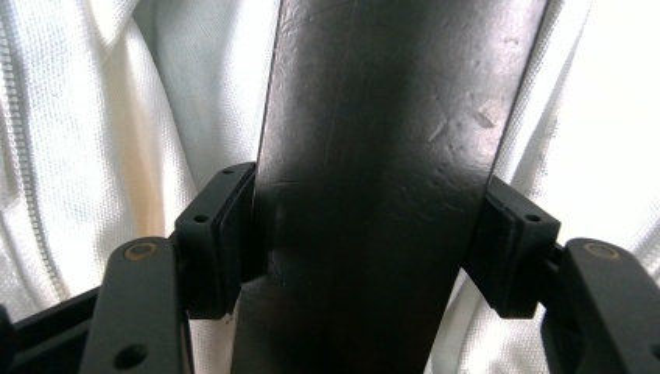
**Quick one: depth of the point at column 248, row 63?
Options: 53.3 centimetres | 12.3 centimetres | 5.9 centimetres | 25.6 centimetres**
12.3 centimetres

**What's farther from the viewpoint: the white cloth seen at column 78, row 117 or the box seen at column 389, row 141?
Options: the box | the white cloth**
the white cloth

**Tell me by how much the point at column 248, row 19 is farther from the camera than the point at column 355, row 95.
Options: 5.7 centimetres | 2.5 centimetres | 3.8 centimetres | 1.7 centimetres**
5.7 centimetres

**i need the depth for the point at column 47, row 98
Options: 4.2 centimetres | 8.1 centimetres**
8.1 centimetres

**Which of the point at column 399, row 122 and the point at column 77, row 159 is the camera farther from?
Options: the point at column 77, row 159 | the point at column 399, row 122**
the point at column 77, row 159

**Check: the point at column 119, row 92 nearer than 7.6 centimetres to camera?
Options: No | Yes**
No

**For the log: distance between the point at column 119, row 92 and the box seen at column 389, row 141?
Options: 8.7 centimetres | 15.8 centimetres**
8.7 centimetres

